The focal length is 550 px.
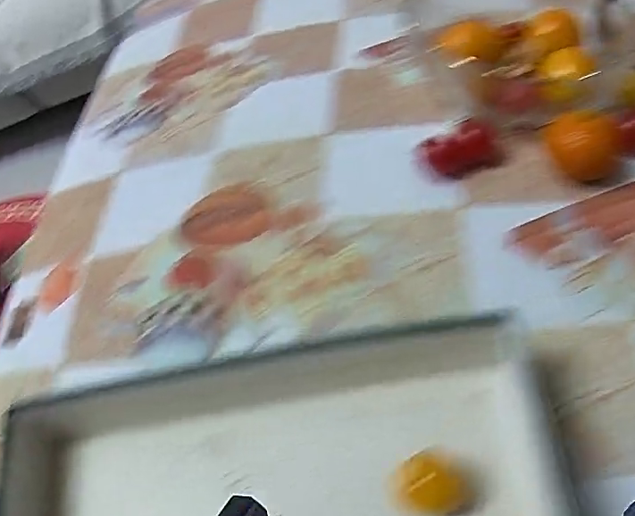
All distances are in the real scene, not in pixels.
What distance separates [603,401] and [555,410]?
0.76 inches

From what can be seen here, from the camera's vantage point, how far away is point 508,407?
7.33 inches

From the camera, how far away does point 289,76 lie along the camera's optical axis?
342mm

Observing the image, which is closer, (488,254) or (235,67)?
(488,254)

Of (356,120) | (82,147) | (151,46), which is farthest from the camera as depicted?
(151,46)

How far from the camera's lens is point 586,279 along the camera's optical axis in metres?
0.210

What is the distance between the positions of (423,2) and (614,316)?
198 millimetres

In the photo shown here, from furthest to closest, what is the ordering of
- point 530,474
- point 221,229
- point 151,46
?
point 151,46
point 221,229
point 530,474

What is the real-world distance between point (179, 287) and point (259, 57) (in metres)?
0.185

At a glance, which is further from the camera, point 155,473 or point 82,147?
point 82,147

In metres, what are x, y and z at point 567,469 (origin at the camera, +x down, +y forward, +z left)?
(0.074, 0.169, -0.087)

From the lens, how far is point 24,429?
0.685ft

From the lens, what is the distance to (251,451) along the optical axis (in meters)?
0.200

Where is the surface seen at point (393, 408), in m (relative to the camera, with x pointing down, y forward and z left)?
(0.055, 0.197, -0.027)

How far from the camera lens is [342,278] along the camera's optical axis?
239 millimetres

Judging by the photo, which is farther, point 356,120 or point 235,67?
point 235,67

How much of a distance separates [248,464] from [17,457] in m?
0.105

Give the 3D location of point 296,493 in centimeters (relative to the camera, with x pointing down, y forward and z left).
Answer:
(8.3, 18.6, 1.0)

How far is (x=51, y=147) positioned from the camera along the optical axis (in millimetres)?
1389

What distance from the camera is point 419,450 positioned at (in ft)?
0.606

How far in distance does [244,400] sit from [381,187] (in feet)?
0.397

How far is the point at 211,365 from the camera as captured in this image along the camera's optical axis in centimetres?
19.3

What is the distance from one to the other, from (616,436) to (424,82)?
223mm
